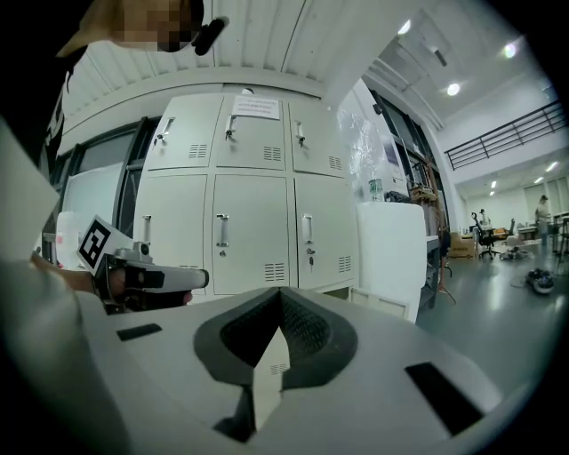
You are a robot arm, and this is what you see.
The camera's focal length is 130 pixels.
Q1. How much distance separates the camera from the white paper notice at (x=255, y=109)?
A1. Estimated at 49.8 centimeters.

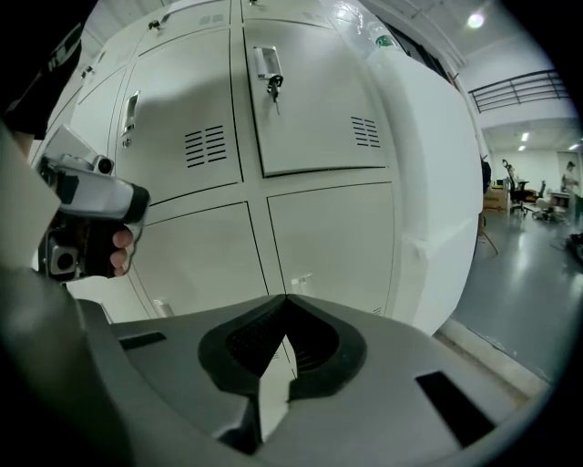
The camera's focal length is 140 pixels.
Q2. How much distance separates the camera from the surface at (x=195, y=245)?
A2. Estimated at 19.9 centimeters.

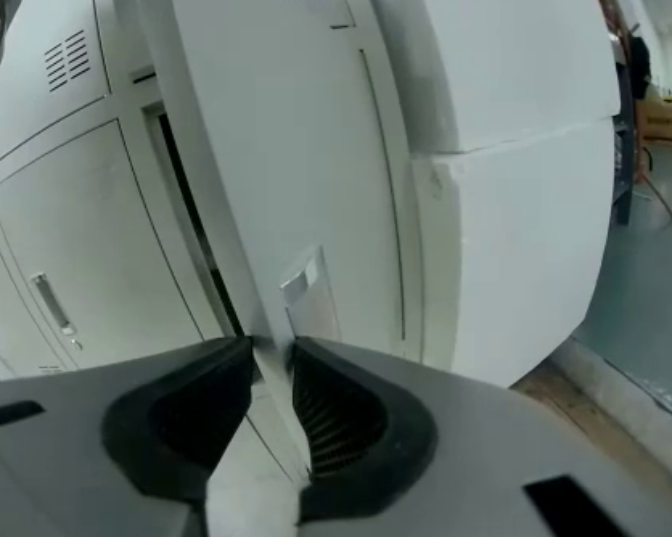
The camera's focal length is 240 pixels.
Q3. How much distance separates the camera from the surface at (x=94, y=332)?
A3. Estimated at 25.4 centimeters.

